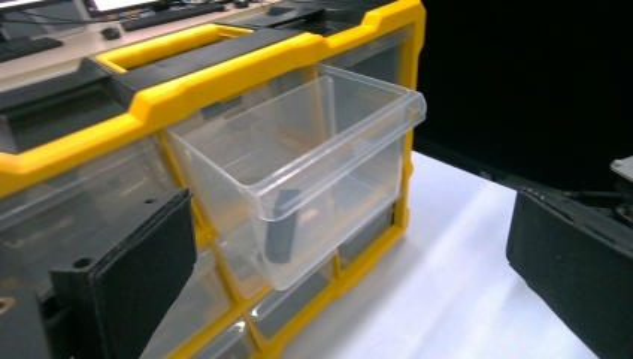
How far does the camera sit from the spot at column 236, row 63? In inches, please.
approximately 7.7in
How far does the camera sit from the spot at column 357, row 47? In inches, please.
approximately 10.0in
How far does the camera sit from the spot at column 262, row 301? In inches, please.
approximately 11.8in
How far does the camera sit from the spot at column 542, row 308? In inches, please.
approximately 14.7in
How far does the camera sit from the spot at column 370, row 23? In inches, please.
approximately 10.3in
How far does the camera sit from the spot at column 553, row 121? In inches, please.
approximately 44.3in
